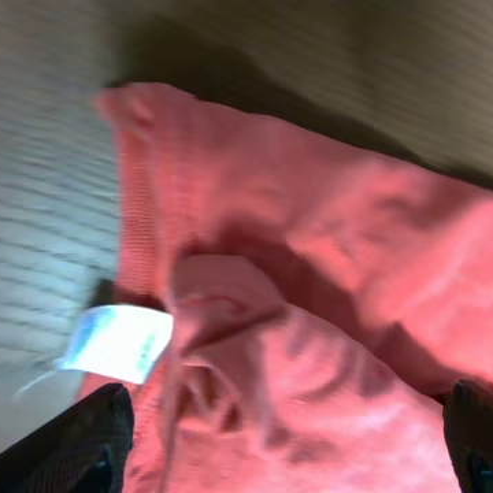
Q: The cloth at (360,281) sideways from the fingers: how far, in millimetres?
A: right 29 mm
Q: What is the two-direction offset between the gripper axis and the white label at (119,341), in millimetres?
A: left 60 mm, down 27 mm
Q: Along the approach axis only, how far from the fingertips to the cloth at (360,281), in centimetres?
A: 8 cm
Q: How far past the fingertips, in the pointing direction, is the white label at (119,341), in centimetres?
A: 6 cm
